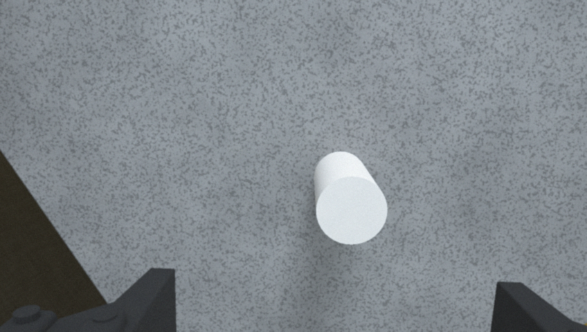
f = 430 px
Question: What distance is the surface at (197,131) from the camera at?
A: 54.3 cm
B: 8.6 cm
C: 29.3 cm
D: 15.9 cm
Answer: C

Question: Is the cylinder at (347,199) further away from the camera than the surface at (355,301)?
A: Yes
B: No
Answer: B

Question: Looking at this photo, what's the depth of the surface at (50,252)?
A: 12.7 cm
B: 40.7 cm
C: 22.7 cm
D: 72.9 cm
Answer: D

Question: Give the 3D distance separating the surface at (355,301) and the cylinder at (347,199).
A: 56.3 cm
B: 26.9 cm
C: 12.9 cm
Answer: C

Question: Please tell me the depth of the surface at (52,81) as seen from the camera.
A: 29.0 cm
B: 58.6 cm
Answer: A

Question: Give me the depth of the surface at (118,25).
A: 47.5 cm
B: 28.2 cm
Answer: B

Question: does the camera sit more than 60 cm from the surface at (242,283)
A: No
B: Yes
Answer: A

